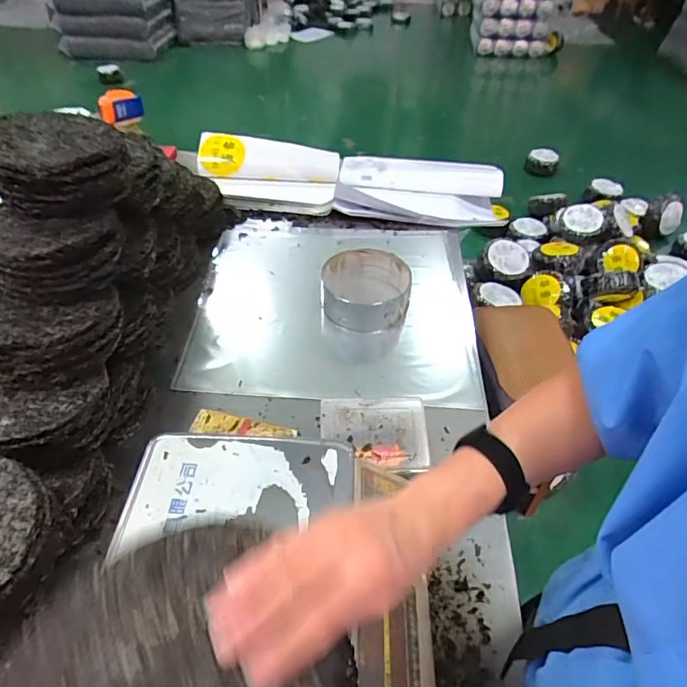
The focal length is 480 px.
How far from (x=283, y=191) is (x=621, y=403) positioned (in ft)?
4.58

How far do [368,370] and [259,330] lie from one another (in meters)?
0.27

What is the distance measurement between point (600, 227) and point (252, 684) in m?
2.65

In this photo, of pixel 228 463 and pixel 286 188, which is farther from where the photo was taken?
pixel 286 188

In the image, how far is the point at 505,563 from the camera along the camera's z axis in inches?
29.11

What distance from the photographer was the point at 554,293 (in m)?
1.96

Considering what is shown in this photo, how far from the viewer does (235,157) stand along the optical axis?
1.55 m

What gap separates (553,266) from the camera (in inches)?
81.07

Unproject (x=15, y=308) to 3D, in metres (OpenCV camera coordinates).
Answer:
(-0.506, -0.055, 0.742)

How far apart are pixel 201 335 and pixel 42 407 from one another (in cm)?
40.6

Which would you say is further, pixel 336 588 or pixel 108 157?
pixel 108 157

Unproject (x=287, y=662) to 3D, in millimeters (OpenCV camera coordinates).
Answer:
(-31, 177, 266)

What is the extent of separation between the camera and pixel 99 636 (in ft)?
1.02

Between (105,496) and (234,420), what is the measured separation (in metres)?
0.24

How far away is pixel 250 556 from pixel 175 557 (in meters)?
0.07

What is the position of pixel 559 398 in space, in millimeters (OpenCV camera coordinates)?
(185, 47, 413)

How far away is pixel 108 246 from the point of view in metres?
0.78

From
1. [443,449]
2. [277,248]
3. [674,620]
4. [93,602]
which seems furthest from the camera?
[277,248]

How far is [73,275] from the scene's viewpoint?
0.77 metres

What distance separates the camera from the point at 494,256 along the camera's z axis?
202.6 centimetres

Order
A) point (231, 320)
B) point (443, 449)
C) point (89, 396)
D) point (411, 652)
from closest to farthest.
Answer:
point (411, 652) < point (89, 396) < point (443, 449) < point (231, 320)

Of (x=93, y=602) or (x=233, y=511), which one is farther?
(x=233, y=511)

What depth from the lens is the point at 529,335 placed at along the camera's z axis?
4.419 feet
